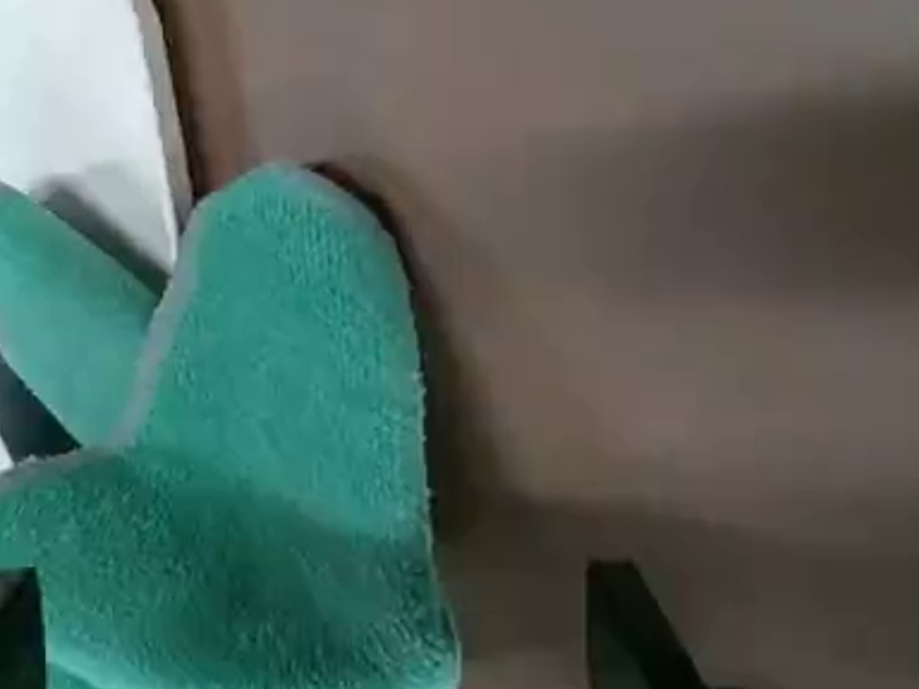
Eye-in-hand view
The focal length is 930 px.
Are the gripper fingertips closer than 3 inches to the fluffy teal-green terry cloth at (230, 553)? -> Yes
